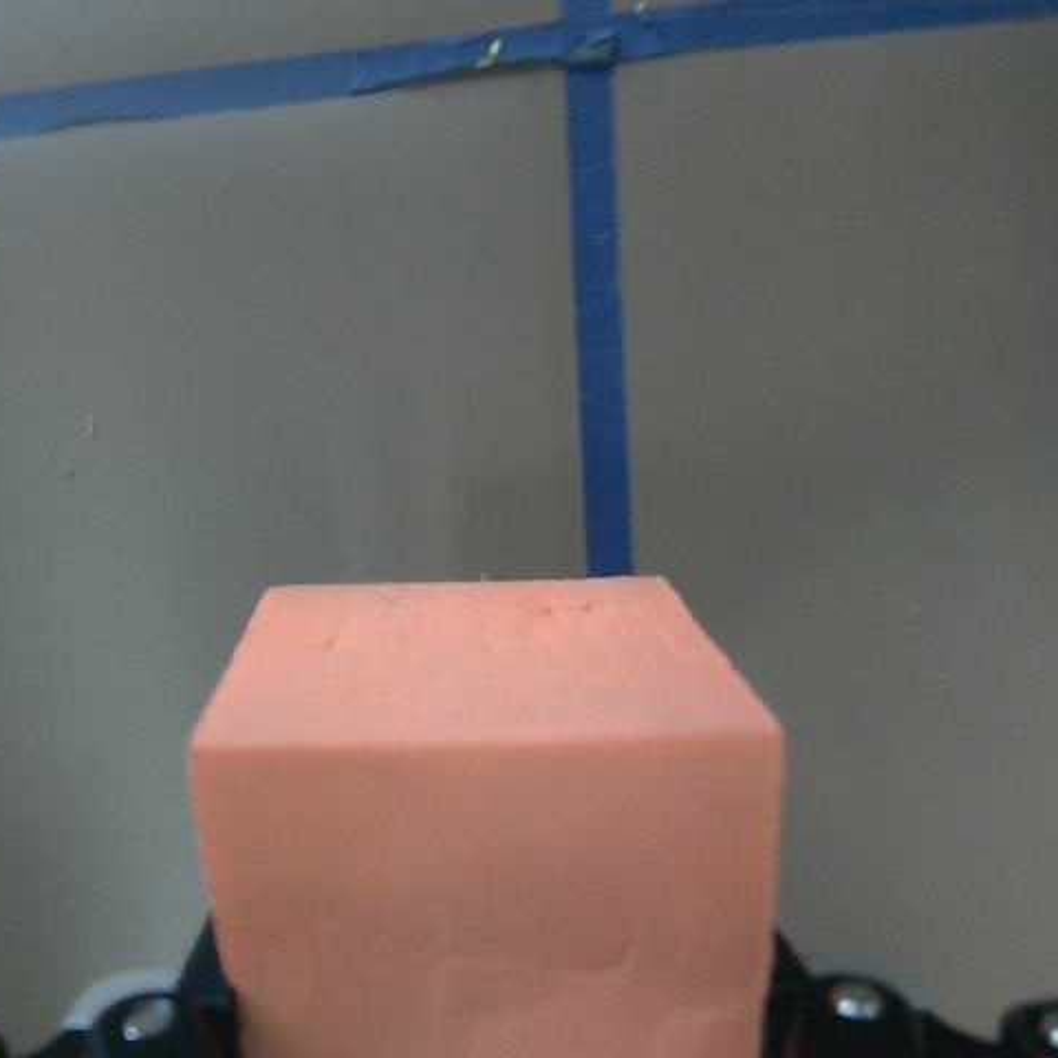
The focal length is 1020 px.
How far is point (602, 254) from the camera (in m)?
0.220
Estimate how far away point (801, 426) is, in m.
0.218
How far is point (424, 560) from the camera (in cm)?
23.2
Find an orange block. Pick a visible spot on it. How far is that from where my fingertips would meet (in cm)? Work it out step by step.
Where the fingertips would meet: at (473, 900), depth ≈ 16.0 cm
Orange block: at (488, 803), depth ≈ 9.9 cm
Forward = object depth − fingertip depth = 9.9 − 16.0 = -6.1 cm
Right of the fingertips ≈ -0.3 cm
Down from the fingertips ≈ -3.2 cm
Distance = √(forward² + right² + down²) = √((-6.1)² + (-0.3)² + (-3.2)²) = 6.9 cm
